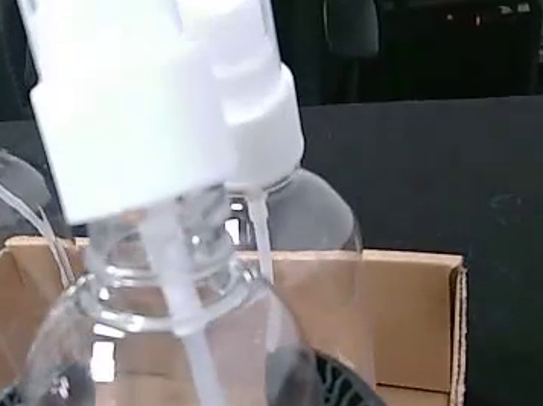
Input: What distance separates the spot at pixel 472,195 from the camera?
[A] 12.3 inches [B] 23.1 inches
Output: [A] 12.3 inches
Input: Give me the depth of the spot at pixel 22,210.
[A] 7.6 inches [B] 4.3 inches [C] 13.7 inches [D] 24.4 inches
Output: [A] 7.6 inches
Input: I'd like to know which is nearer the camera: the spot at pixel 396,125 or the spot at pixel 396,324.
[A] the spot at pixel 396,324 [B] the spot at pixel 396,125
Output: [A] the spot at pixel 396,324
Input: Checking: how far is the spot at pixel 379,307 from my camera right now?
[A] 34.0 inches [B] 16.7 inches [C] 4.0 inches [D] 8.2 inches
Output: [D] 8.2 inches
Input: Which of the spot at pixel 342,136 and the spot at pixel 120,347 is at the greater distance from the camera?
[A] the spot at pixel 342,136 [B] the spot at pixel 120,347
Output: [A] the spot at pixel 342,136
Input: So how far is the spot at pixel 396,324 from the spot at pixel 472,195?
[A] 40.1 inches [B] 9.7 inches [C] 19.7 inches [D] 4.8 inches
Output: [D] 4.8 inches
